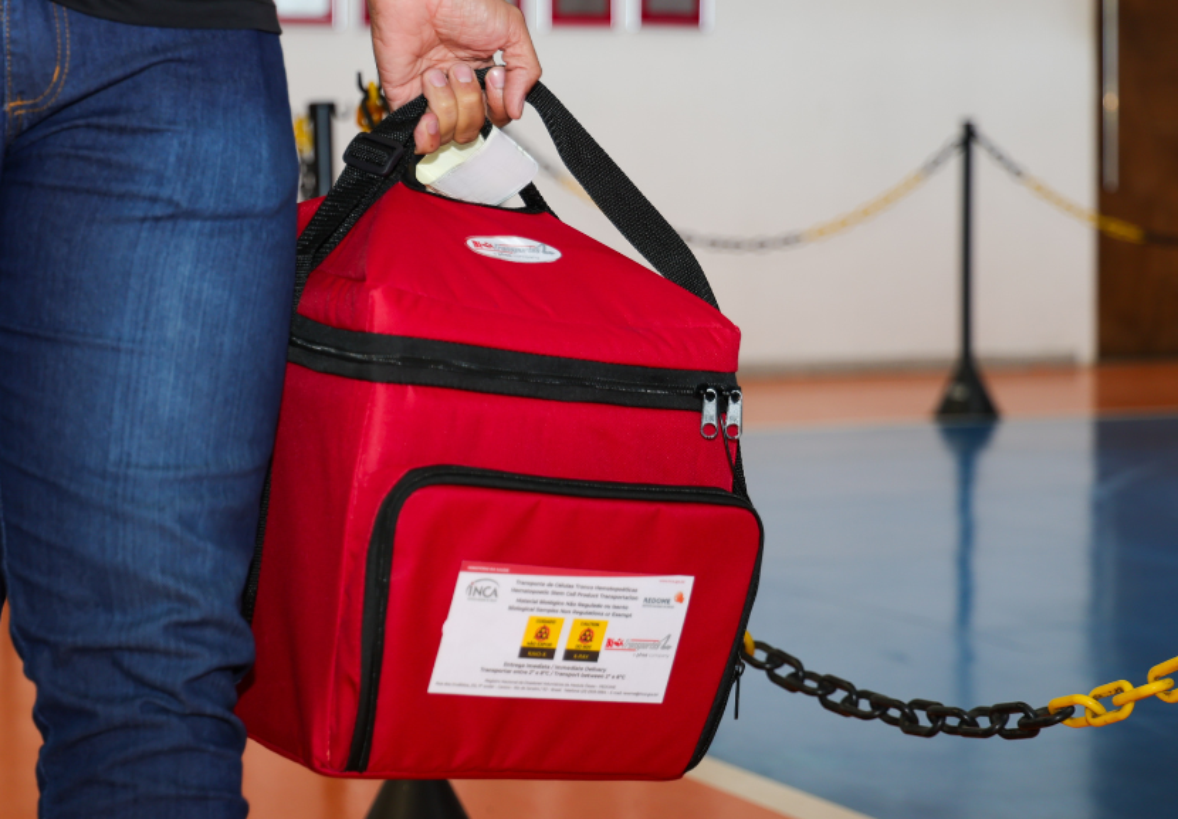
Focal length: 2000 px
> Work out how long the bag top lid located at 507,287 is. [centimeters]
About 27.3 centimeters
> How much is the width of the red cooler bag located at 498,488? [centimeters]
About 28.2 centimeters
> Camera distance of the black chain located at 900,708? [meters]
About 1.521 meters
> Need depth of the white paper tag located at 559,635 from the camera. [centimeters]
About 119.0 centimeters
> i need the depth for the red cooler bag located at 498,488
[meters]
About 1.159 meters
